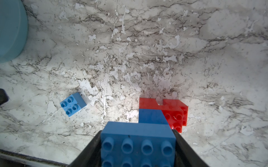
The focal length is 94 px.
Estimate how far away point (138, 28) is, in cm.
17.0
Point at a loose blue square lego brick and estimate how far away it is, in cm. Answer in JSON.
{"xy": [73, 104], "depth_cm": 18.0}
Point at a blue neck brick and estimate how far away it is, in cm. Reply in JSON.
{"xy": [150, 115], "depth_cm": 10.9}
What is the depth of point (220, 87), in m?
0.17
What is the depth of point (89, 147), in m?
0.06
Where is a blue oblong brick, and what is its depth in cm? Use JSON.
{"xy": [137, 130], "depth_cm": 7.2}
